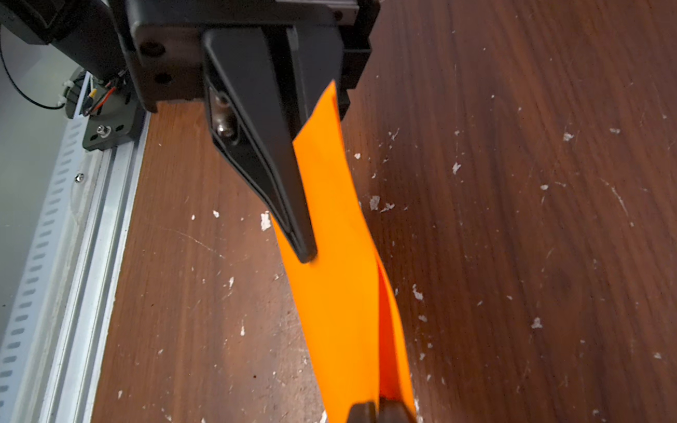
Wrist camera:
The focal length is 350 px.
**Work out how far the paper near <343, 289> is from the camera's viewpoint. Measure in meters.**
0.105m, roughly.

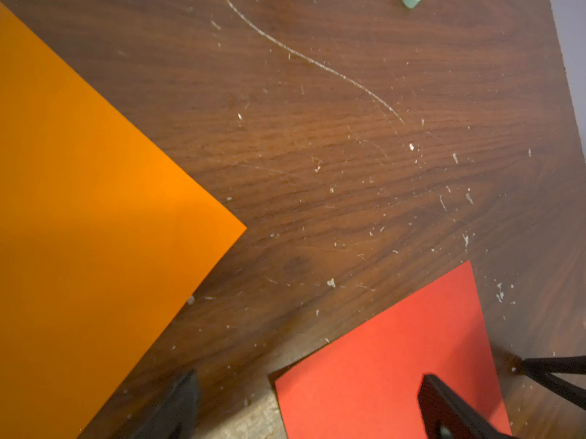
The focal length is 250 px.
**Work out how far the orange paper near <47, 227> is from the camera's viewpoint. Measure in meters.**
0.088m, roughly.

